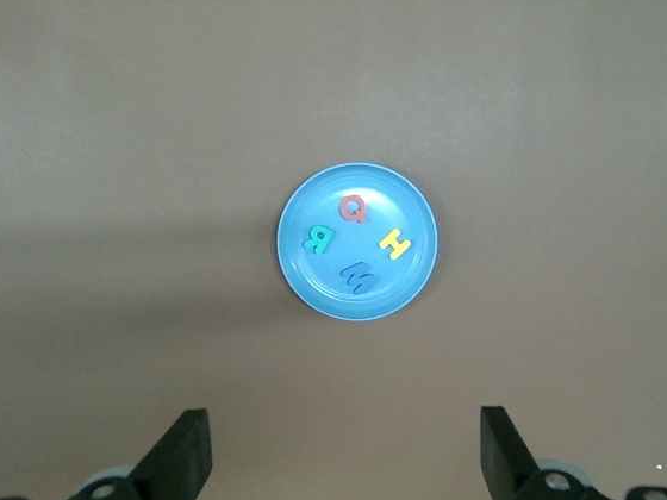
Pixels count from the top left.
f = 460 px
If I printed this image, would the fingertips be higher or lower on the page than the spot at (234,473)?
Higher
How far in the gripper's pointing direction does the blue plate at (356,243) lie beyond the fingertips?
429 mm
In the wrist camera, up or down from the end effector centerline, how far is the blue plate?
Up 13 mm
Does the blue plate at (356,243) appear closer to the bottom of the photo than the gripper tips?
No
